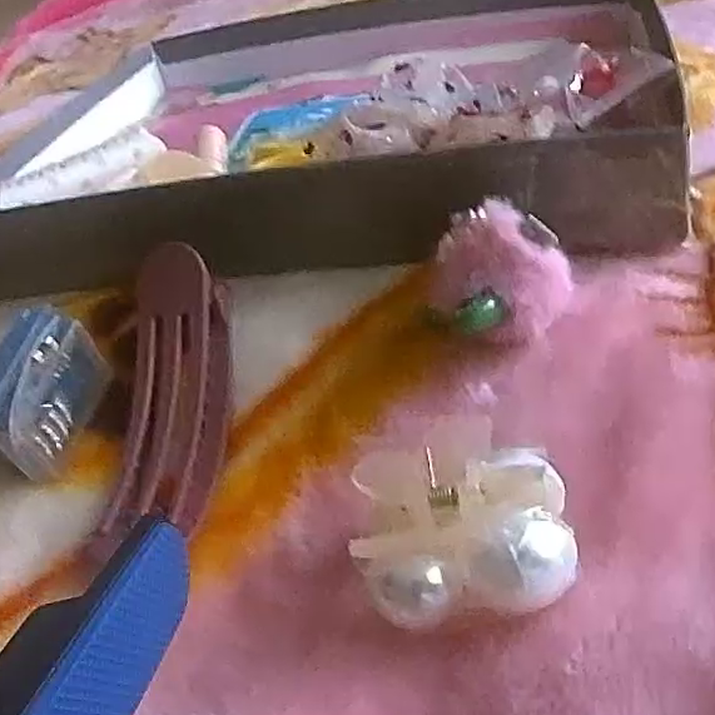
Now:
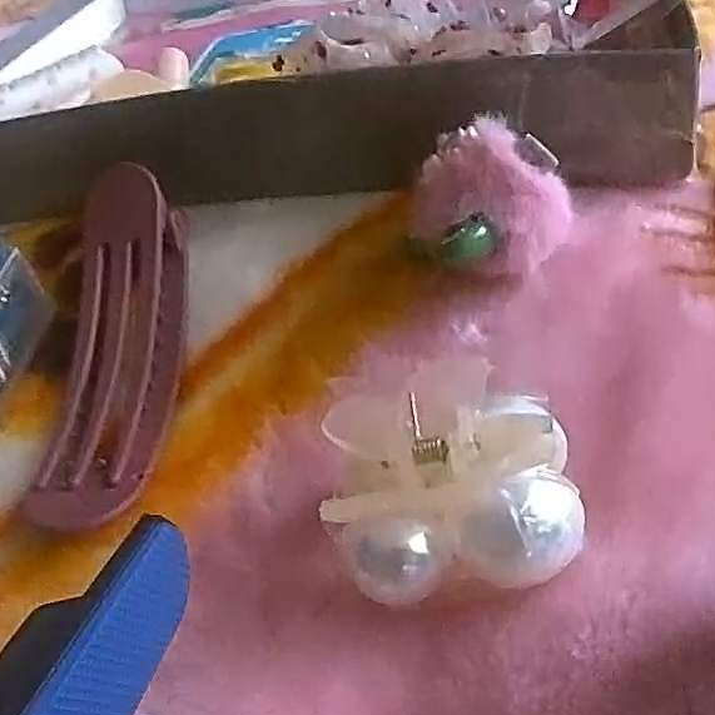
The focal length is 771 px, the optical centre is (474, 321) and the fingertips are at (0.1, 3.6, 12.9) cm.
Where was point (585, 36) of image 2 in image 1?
[590, 112]
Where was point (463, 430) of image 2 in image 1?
[471, 478]
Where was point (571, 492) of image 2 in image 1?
[565, 531]
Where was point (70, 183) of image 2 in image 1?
[122, 258]
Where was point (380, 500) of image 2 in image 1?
[399, 539]
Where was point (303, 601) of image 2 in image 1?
[334, 629]
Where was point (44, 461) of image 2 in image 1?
[106, 510]
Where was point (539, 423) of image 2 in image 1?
[534, 472]
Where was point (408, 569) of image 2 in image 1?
[425, 597]
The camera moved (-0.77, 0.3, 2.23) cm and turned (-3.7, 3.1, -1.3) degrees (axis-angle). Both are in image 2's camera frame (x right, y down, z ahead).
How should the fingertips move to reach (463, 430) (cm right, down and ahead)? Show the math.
Match in image 1: (471, 478)
Lens distortion: small
Corrected for the turn = (471, 478) rotated by (3.7, -3.1, 1.3) degrees = (427, 426)
Disparity in x = 427 - 463 = -36 px
Pixels from centre = 427 - 474 = -47 px
Depth = (focal length * move right - pixels from centre * move ahead) / disparity = (771 * (-0.77) - (-47) * 2.23) / (-36) = (-593.67 - (-104.81)) / (-36) = -488.86 / (-36) = 13.6 cm
Right of the camera = (x - centre x) * depth / focal length = (463 - 474) * 13.6 / 771 = -0.2 cm
Down from the camera = (y - centre y) * depth / focal length = (430 - 321) * 13.6 / 771 = 1.9 cm
Offset = (right, down, depth) - fingertips = (-0.2, 1.9, 13.6) - (0.1, 3.6, 12.9) = (-0.3, -1.7, 0.7) cm
Between the fingers? maybe
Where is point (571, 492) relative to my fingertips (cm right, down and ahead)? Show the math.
Match in image 1: (565, 531)
Lens distortion: small
Corrected for the turn = (565, 531) rotated by (3.7, -3.1, 1.3) degrees = (518, 479)
Disparity in x = 518 - 571 = -53 px
Pixels from centre = 518 - 474 = 44 px
Depth = (focal length * move right - pixels from centre * move ahead) / disparity = (771 * (-0.77) - 44 * 2.23) / (-53) = (-593.67 - 98.12) / (-53) = -691.79 / (-53) = 13.1 cm
Right of the camera = (x - centre x) * depth / focal length = (571 - 474) * 13.1 / 771 = 1.6 cm
Down from the camera = (y - centre y) * depth / focal length = (492 - 321) * 13.1 / 771 = 2.9 cm
Offset = (right, down, depth) - fingertips = (1.6, 2.9, 13.1) - (0.1, 3.6, 12.9) = (1.5, -0.7, 0.2) cm
Between the fingers? yes
